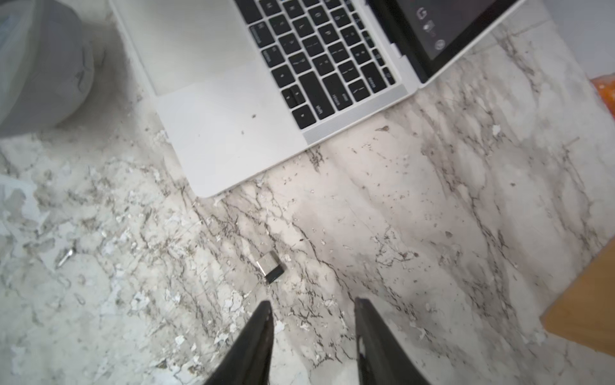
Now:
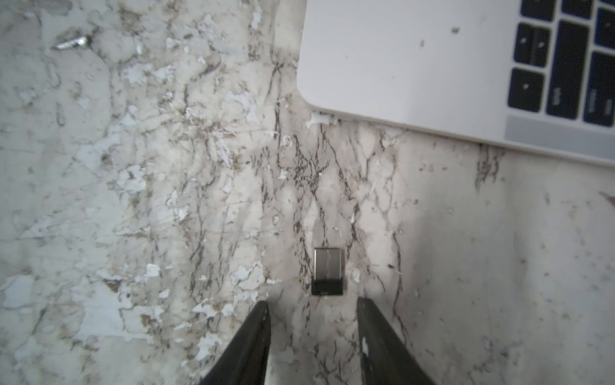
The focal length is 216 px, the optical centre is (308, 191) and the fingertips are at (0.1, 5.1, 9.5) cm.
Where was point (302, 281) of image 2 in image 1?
[262, 282]
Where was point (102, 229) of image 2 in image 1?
[138, 340]
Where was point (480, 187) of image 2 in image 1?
[319, 170]
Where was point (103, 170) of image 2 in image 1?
[120, 309]
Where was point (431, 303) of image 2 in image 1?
[334, 241]
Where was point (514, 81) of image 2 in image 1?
[296, 116]
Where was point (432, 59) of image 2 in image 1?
[251, 135]
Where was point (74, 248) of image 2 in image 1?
[129, 362]
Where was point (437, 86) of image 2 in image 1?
[262, 145]
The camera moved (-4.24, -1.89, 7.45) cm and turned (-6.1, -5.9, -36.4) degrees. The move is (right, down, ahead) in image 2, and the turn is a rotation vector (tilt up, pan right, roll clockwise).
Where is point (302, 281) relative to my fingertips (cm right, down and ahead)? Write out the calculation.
In image 1: (262, 282)
Lens distortion: small
Corrected for the turn = (262, 282) rotated by (6.1, 5.9, 36.4) degrees = (249, 220)
Shift in y = 220 - 281 = -61 px
Pixels from centre = 220 - 191 = 29 px
Depth = (focal length * move down - pixels from centre * move ahead) / shift = (216 * (-1.89) - 29 * 7.45) / (-61) = (-408.24 - 216.05) / (-61) = -624.29 / (-61) = 10.2 cm
Right of the camera: about -0.3 cm
Down from the camera: about 4.0 cm
Offset = (right, down, depth) - fingertips = (-0.3, 4.0, 10.2) - (0.1, 5.1, 9.5) = (-0.4, -1.1, 0.7) cm
Between the fingers? maybe
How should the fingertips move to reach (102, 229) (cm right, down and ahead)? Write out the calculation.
In image 1: (138, 340)
Lens distortion: small, but non-square pixels can throw off triangulation
Estimated depth: about 9.3 cm
Right of the camera = (x - centre x) * depth / focal length = (102 - 308) * 9.3 / 216 = -8.9 cm
Down from the camera = (y - centre y) * depth / focal length = (229 - 191) * 9.3 / 216 = 1.6 cm
Offset = (right, down, depth) - fingertips = (-8.9, 1.6, 9.3) - (0.1, 5.1, 9.5) = (-9.0, -3.5, -0.2) cm
Between the fingers? no
